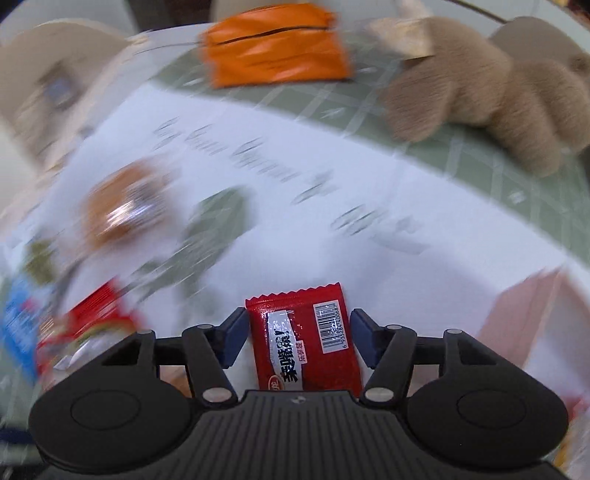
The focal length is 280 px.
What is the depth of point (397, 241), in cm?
17.3
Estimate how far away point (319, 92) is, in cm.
23.8
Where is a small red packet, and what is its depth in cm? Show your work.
Position in the image: (302, 340)
Edge pixels: (254, 355), (351, 339)
Span in pixels = √((351 − 254)² + (355 − 339)²) = 98 px
Physical span ≈ 4.6 cm
Depth = focal length × physical span / span in pixels = 280 × 4.6 / 98 = 13.1 cm
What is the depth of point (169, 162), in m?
0.216
